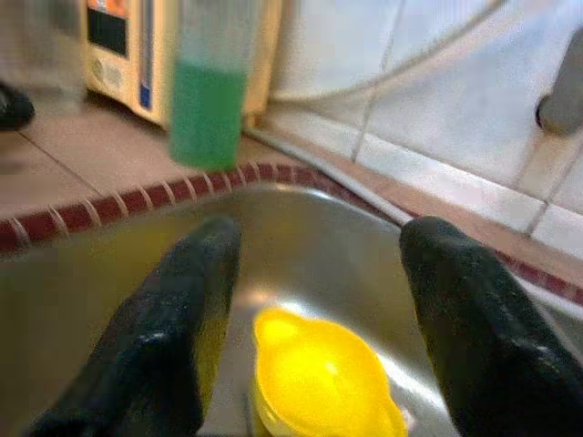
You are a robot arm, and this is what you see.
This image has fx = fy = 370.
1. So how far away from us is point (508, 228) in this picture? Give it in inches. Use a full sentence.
The distance from the camera to point (508, 228) comes out to 13.7 inches.
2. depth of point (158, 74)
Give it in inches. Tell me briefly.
Point (158, 74) is at a depth of 12.1 inches.
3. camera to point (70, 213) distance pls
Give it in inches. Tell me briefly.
Along the camera's viewing axis, point (70, 213) is 8.7 inches out.
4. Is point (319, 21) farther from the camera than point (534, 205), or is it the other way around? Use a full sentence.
Looking at point (319, 21) and point (534, 205), the one further back is point (319, 21).
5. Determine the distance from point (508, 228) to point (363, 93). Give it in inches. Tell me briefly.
Point (508, 228) and point (363, 93) are 7.9 inches apart.
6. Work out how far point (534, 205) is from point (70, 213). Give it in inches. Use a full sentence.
The direct distance between point (534, 205) and point (70, 213) works out to 14.8 inches.
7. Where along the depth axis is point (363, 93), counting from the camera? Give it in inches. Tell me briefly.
Point (363, 93) has a depth from the camera of 15.6 inches.
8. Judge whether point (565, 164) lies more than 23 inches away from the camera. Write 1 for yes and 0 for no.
0
